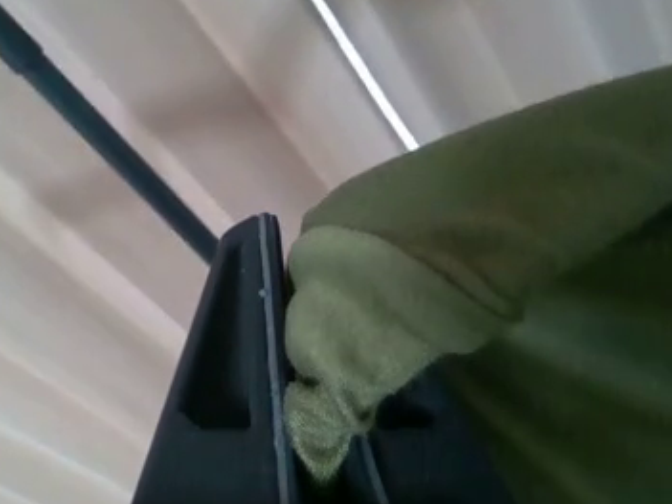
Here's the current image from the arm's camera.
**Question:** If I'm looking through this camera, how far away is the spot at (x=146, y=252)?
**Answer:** 66.9 cm

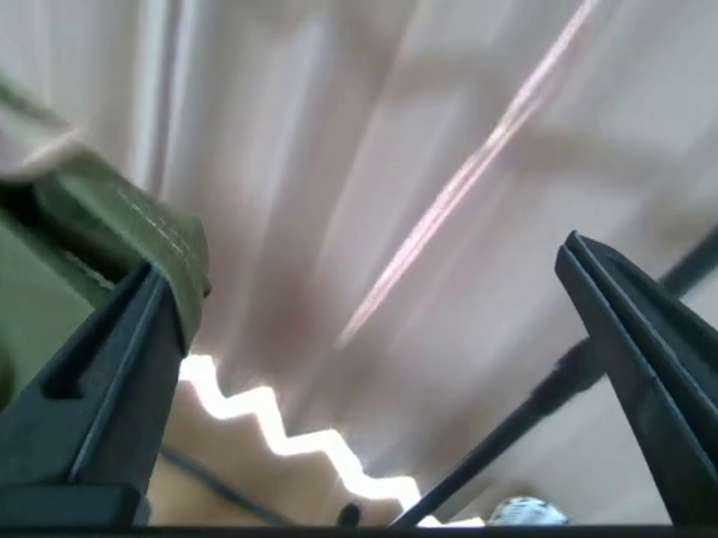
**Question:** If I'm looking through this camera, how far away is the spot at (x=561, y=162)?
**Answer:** 56.1 cm

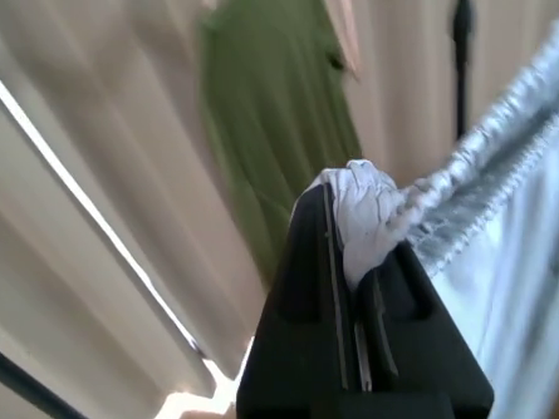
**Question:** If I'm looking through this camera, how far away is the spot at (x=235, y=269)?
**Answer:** 88.1 cm

